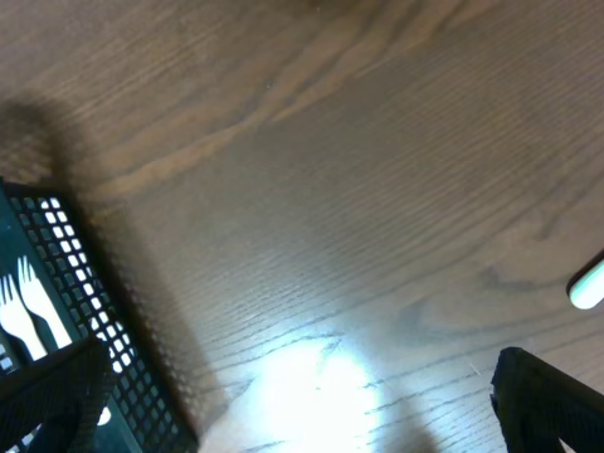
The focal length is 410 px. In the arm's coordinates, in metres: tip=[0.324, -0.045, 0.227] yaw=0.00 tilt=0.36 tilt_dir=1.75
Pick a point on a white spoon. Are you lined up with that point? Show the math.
White spoon: at (603, 277)
Where the gripper would land: (320, 246)
Offset right in the picture ~ 0.220 m
Offset up in the picture ~ -0.020 m
Picture right, in the arm's axes = (cos(yaw), sin(yaw)) = (cos(0.00), sin(0.00)) = (1.000, 0.000)
Picture up, in the arm's axes = (-sin(yaw), cos(yaw)) = (0.000, 1.000)
Move = offset right * picture right + offset up * picture up = 0.220 * (1.000, 0.000) + (-0.020) * (0.000, 1.000) = (0.220, -0.020) m
Goal = tip + move = (0.324, -0.045) + (0.220, -0.020) = (0.544, -0.065) m
Length of the move = sqrt(0.220**2 + (-0.020)**2) = 0.221 m
Lined up (within 0.02 m)? 0.221 >= 0.02, so no
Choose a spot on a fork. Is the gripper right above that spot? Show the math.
Fork: at (10, 312)
Where the gripper would land: (320, 246)
Offset right in the picture ~ -0.262 m
Offset up in the picture ~ -0.059 m
Picture right, in the arm's axes = (cos(yaw), sin(yaw)) = (cos(0.00), sin(0.00)) = (1.000, 0.000)
Picture up, in the arm's axes = (-sin(yaw), cos(yaw)) = (0.000, 1.000)
Move = offset right * picture right + offset up * picture up = -0.262 * (1.000, 0.000) + (-0.059) * (0.000, 1.000) = (-0.262, -0.059) m
Goal = tip + move = (0.324, -0.045) + (-0.262, -0.059) = (0.062, -0.104) m
Length of the move = sqrt((-0.262)**2 + (-0.059)**2) = 0.269 m
Lined up (within 0.02 m)? 0.269 >= 0.02, so no
